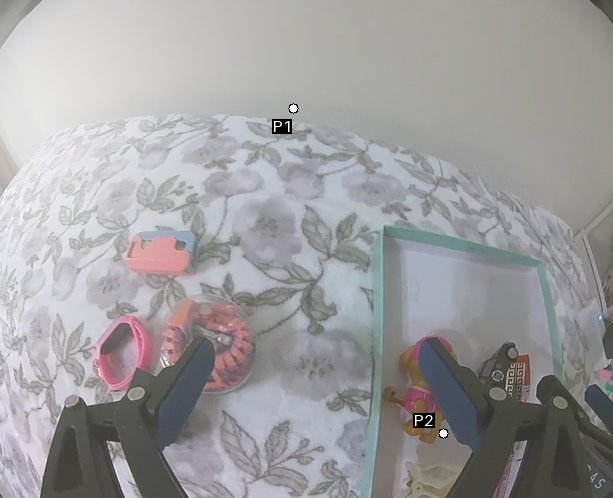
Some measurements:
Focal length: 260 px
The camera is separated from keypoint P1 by 347 mm.
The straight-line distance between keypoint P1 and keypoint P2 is 433 mm.
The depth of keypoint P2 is 150 mm.
